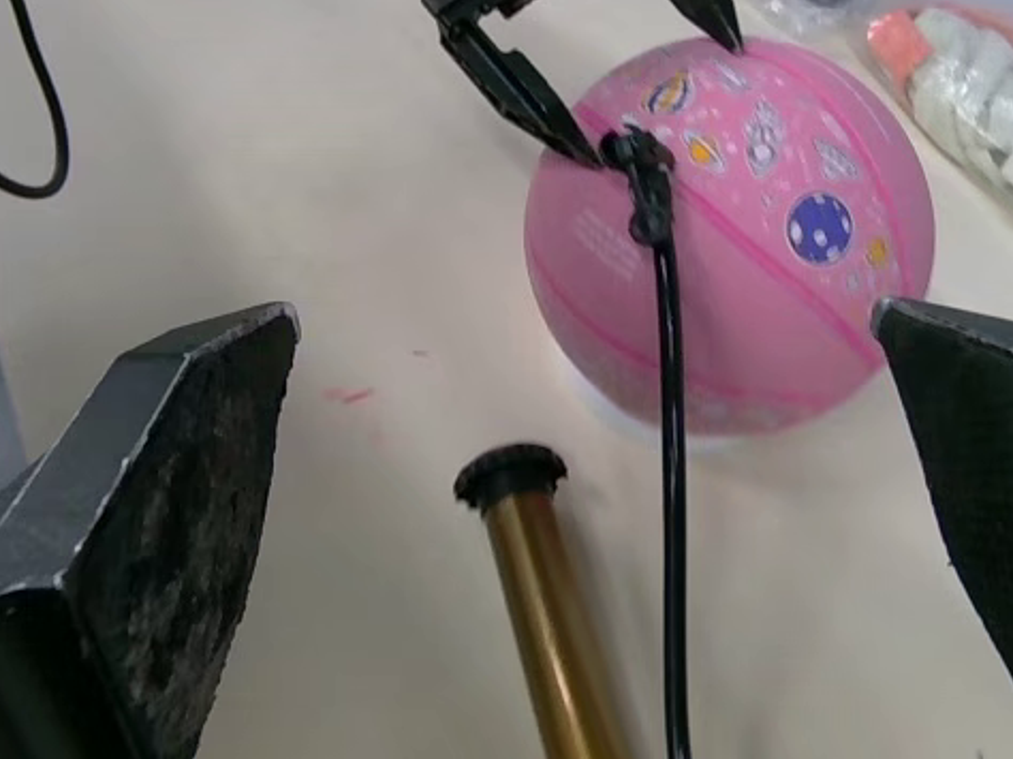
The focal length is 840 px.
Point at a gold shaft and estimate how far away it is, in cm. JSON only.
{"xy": [582, 740], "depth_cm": 27.3}
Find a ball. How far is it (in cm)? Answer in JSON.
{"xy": [800, 184], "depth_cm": 29.8}
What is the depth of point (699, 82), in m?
0.315
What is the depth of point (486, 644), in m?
0.310
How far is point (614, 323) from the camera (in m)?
0.332
